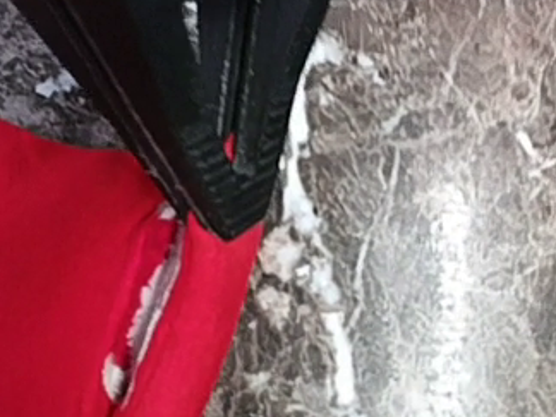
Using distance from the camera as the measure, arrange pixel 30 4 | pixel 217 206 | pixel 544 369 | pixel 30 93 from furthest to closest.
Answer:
pixel 30 93 → pixel 544 369 → pixel 217 206 → pixel 30 4

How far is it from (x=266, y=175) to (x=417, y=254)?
0.050 metres

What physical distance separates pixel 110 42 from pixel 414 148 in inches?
3.96

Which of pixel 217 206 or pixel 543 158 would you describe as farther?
pixel 543 158

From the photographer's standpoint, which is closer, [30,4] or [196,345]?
[30,4]

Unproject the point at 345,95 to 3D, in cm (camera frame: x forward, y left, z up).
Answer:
(17.3, -2.0, 3.4)

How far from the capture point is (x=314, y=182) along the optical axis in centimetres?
16.3

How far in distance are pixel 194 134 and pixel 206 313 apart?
1.77 inches

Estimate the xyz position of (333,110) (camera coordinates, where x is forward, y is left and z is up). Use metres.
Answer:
(0.171, -0.016, 0.029)

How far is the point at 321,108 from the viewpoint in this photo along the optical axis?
0.561 feet

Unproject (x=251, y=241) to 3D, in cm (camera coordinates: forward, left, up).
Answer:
(14.2, 0.6, -0.8)

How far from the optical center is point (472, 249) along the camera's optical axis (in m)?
0.158

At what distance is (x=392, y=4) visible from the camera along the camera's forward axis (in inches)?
7.35

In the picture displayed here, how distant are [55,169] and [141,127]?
0.166ft

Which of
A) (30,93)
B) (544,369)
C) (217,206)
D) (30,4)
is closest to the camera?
(30,4)

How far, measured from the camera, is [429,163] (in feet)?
0.546

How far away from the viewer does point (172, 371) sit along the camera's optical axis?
131mm

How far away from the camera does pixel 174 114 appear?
10.5cm

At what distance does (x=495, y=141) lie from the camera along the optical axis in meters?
0.170

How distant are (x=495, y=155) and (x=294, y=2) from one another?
3.30 inches

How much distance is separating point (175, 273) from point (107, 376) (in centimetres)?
3.0

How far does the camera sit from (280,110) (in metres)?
0.130

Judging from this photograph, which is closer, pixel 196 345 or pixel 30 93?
pixel 196 345
